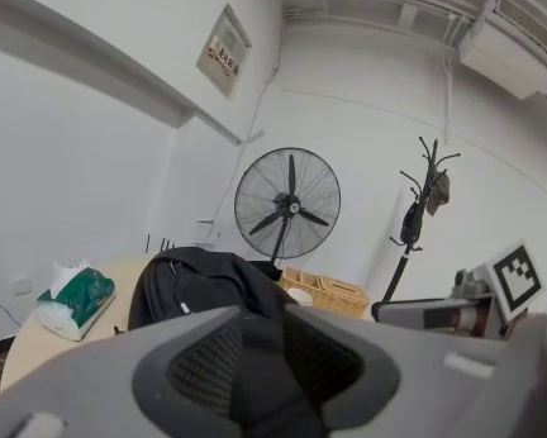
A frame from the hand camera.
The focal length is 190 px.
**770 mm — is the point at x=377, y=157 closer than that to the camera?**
No.

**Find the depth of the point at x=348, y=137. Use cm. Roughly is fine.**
157

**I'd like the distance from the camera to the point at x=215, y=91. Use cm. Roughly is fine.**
112

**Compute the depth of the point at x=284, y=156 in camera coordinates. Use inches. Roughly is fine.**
47

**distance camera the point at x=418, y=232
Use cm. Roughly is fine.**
108

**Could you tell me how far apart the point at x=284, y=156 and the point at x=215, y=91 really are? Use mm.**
661

